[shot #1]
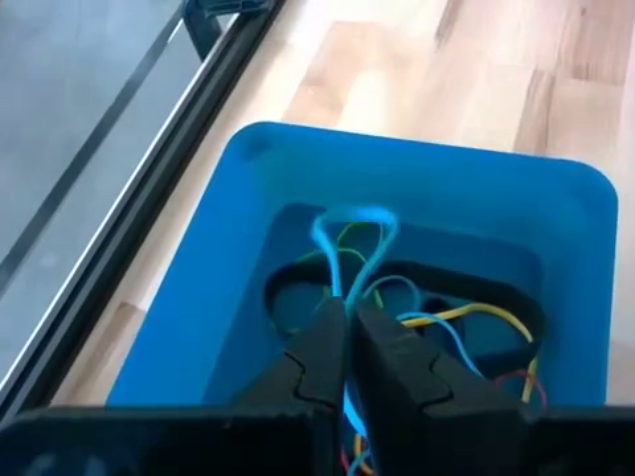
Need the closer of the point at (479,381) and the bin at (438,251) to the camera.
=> the point at (479,381)
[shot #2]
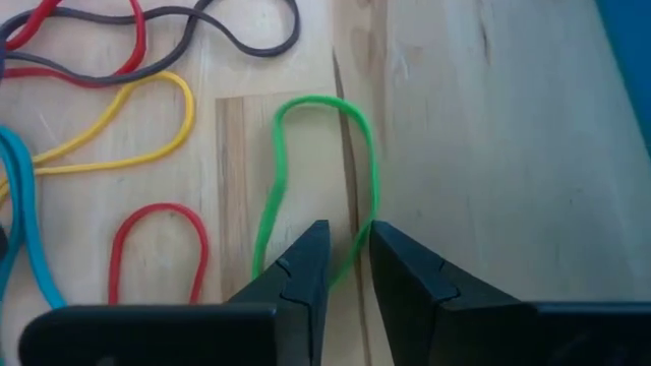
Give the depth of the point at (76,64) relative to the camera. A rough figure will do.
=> 12 centimetres
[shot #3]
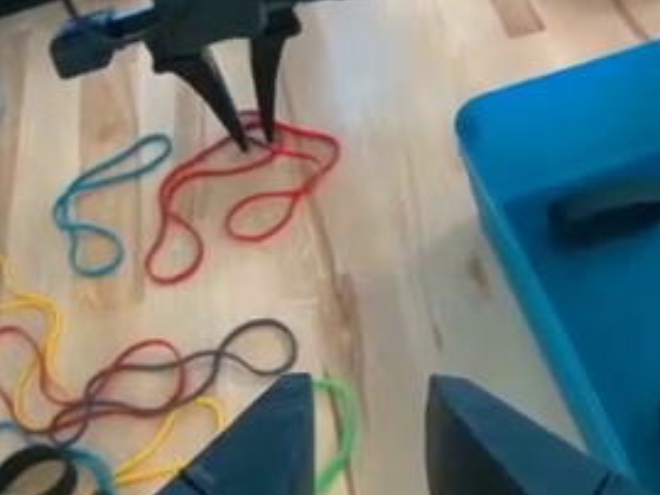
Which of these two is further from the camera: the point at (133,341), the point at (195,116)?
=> the point at (195,116)
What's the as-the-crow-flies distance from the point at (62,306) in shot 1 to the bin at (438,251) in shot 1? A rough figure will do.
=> 24 centimetres
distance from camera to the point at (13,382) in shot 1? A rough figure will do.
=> 25 centimetres
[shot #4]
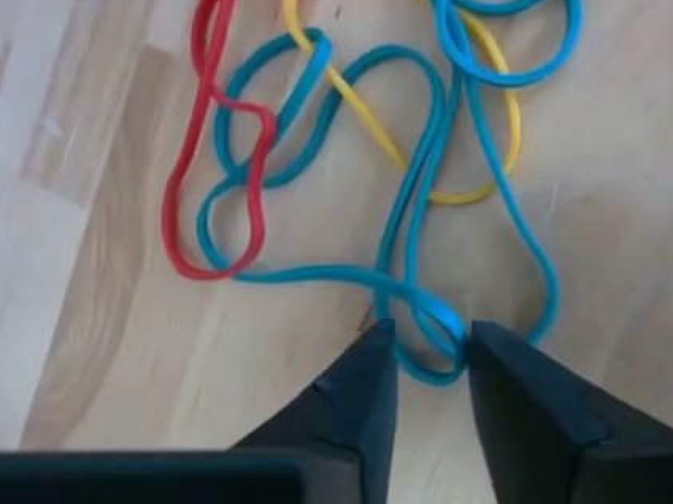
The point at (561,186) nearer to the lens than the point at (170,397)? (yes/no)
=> yes
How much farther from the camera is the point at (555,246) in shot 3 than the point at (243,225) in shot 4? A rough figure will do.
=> 27 centimetres
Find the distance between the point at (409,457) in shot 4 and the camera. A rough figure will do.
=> 11 centimetres
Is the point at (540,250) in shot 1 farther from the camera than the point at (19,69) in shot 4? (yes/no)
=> yes
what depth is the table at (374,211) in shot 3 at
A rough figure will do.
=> 44 centimetres
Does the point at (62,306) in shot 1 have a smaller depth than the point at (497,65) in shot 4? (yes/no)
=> no
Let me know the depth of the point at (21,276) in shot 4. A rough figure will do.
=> 16 centimetres
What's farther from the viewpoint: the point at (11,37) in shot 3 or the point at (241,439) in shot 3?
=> the point at (11,37) in shot 3
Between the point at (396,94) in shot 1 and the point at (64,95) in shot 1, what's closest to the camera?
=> the point at (396,94) in shot 1
